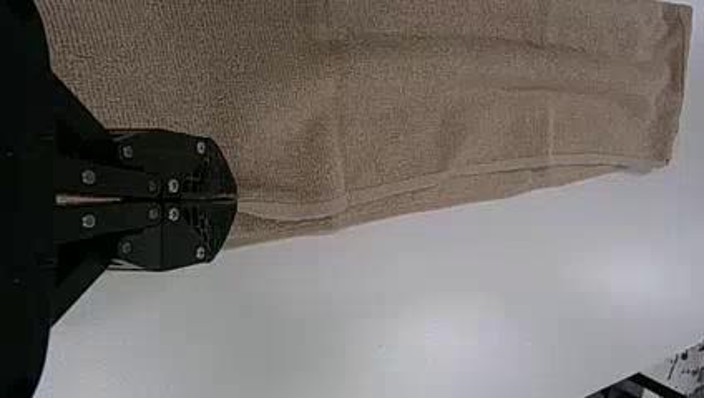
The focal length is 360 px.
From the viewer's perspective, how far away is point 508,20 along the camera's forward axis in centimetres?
28.4

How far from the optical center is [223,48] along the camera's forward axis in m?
0.20

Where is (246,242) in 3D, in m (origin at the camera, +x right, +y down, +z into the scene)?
(-0.070, 0.029, 0.229)

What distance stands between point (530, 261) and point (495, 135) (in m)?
0.13

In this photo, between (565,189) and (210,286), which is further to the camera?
(565,189)

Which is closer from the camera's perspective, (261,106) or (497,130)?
(261,106)

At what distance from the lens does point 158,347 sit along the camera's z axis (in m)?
0.22

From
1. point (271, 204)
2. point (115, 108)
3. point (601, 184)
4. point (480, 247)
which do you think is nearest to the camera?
point (115, 108)

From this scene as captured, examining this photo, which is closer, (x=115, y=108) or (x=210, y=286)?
(x=115, y=108)

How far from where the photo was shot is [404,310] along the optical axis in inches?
11.48

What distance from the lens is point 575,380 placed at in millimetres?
387

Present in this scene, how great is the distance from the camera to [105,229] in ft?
0.41

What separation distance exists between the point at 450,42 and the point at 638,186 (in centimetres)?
29.3

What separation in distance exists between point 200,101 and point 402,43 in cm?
13.7

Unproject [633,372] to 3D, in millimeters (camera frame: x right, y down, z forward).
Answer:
(331, 210, 429)

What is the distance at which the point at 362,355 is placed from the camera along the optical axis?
0.920ft

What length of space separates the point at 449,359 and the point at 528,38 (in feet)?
0.92

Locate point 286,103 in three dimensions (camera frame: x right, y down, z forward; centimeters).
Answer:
(-4.3, -5.6, 21.5)

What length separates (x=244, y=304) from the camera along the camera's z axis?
24.0 cm

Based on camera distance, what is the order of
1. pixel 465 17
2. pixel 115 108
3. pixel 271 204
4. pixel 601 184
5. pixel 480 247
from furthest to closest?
pixel 601 184 > pixel 480 247 > pixel 465 17 > pixel 271 204 > pixel 115 108

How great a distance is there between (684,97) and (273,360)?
1.666ft

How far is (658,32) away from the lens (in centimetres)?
36.0

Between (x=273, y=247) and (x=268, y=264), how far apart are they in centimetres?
1.2
